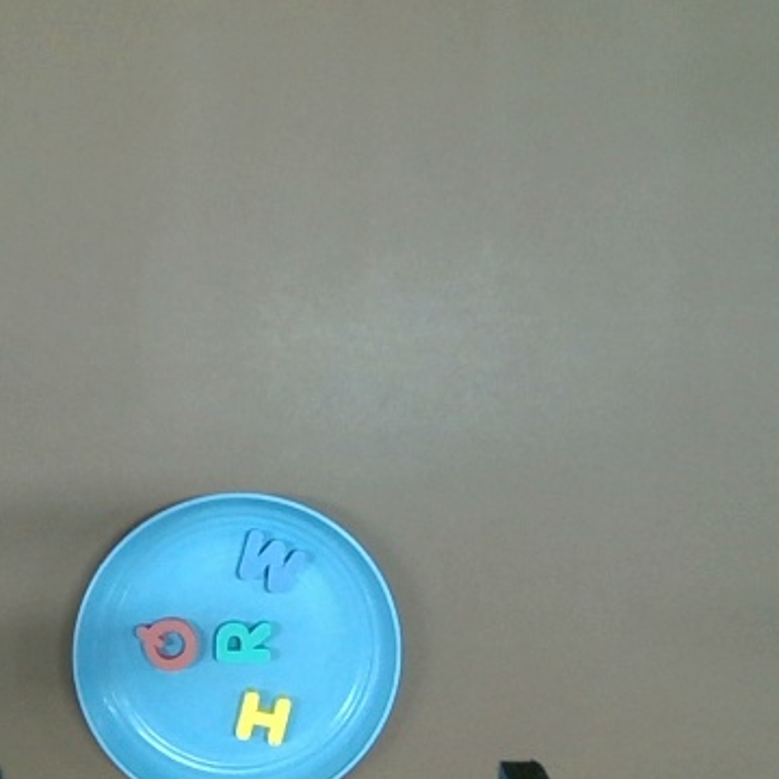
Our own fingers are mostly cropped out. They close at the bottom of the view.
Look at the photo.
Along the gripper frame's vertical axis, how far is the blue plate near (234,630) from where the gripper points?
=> down 8cm
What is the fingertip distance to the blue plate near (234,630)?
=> approx. 35cm
